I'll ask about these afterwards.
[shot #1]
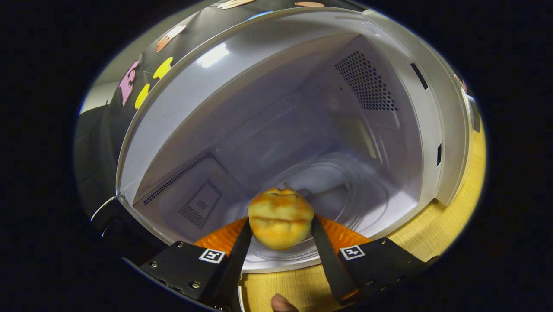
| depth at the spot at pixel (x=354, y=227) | 127 mm |
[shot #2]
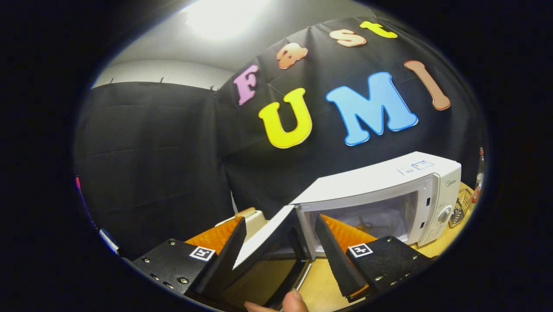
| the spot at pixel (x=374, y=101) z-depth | 427 mm |
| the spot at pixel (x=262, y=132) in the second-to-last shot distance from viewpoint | 291 mm |
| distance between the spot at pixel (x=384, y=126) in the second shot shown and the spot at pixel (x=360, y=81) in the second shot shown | 247 mm |
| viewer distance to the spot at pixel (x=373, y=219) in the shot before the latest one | 118 mm |
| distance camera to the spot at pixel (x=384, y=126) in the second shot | 426 mm |
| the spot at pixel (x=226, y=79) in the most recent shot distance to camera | 1760 mm |
